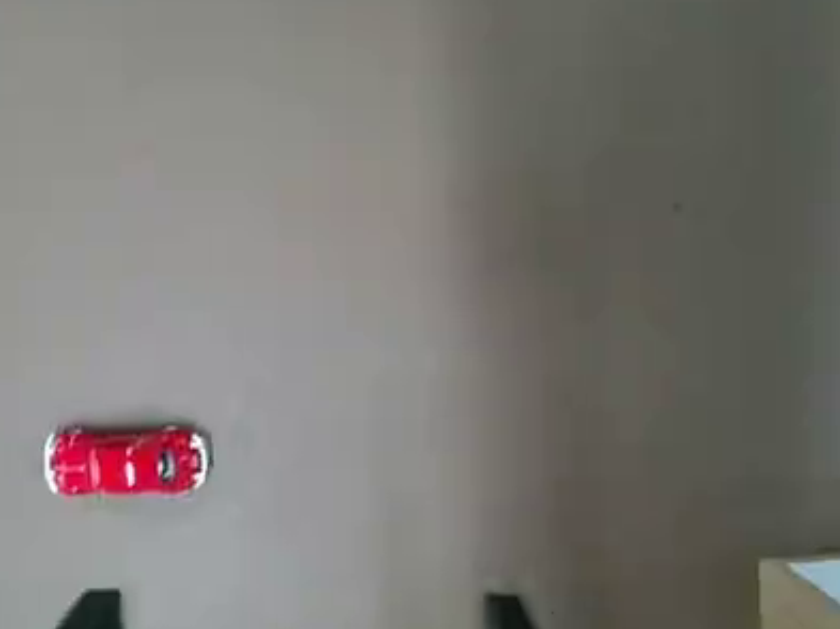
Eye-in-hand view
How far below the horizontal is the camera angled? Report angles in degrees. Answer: 85
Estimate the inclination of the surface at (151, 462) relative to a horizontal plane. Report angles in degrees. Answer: 7
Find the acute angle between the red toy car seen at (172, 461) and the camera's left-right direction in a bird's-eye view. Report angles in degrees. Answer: 1
